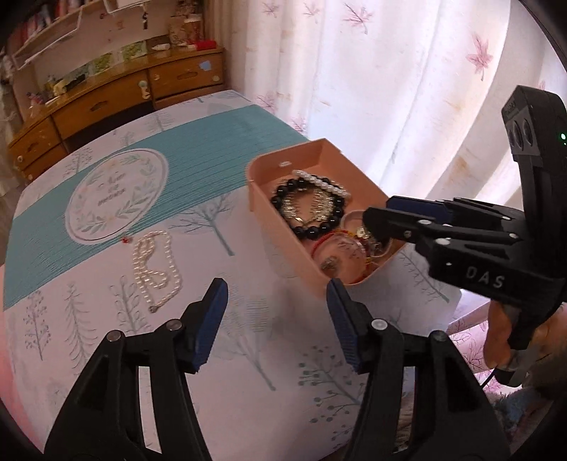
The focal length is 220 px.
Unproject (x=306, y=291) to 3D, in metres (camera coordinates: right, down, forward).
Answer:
(0.028, 0.067, 0.204)

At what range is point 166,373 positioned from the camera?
0.161ft

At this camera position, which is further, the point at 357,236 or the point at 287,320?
the point at 357,236

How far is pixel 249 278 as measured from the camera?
0.682ft

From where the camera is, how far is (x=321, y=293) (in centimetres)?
19.0

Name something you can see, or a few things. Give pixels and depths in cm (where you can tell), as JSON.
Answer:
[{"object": "pearl necklace", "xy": [156, 270]}, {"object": "floral curtain", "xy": [389, 89], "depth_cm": 29.4}, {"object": "pink box", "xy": [267, 220], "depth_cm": 22.3}, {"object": "white pearl bracelet", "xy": [319, 183]}, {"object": "black bead bracelet", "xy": [331, 222]}]

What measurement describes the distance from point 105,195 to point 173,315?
0.23 meters

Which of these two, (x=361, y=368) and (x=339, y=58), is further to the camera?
(x=339, y=58)

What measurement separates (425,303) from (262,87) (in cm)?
73.2

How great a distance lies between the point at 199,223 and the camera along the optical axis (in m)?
0.24

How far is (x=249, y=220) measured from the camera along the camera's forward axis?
0.819 feet

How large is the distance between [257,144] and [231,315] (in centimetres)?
26.4

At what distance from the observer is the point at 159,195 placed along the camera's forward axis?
263mm

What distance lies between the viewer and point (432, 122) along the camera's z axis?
23.1cm

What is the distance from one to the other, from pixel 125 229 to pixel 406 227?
29.5 cm

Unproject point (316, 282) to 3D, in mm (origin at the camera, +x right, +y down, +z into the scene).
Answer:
(33, 52, 181)

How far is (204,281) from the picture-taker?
0.20 m
